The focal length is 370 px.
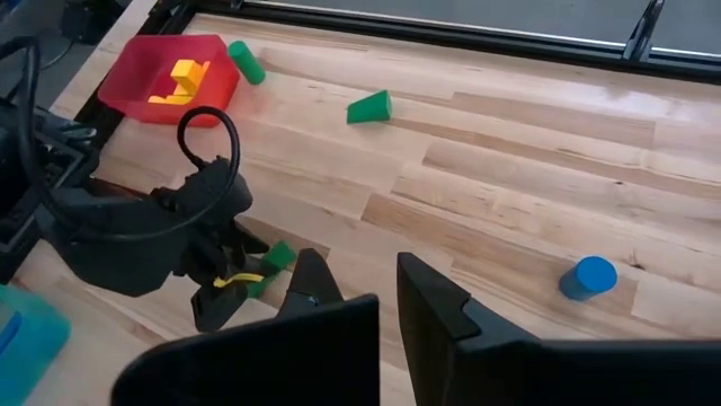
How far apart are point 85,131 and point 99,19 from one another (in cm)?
220.1

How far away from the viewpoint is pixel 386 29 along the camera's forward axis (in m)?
0.533

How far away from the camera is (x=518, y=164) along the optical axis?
1.386 feet

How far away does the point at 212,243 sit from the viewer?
1.077 feet

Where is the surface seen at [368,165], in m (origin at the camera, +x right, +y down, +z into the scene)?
(0.002, -0.048, 0.468)

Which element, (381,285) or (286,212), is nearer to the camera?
(381,285)

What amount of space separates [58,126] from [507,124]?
715mm

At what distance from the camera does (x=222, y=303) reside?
0.302m

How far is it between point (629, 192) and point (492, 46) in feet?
0.804

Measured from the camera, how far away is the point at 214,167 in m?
0.333

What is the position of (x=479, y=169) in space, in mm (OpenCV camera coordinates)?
(132, -39, 431)

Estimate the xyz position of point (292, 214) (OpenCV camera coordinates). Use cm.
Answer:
(-9.6, 1.5, 46.7)

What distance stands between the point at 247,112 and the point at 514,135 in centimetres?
38.0

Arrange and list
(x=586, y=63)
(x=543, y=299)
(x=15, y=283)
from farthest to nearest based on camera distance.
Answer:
1. (x=15, y=283)
2. (x=586, y=63)
3. (x=543, y=299)

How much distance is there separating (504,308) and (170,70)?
0.633 m

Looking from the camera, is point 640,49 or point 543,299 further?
point 640,49

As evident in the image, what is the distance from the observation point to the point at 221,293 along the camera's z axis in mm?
304

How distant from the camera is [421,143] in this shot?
18.18 inches

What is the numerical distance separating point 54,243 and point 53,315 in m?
0.381

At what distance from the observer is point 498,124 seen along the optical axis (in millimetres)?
447

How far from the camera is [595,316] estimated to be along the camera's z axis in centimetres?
34.7

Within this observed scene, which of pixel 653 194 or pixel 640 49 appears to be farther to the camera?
pixel 640 49

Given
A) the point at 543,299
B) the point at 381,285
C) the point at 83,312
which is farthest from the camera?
the point at 83,312
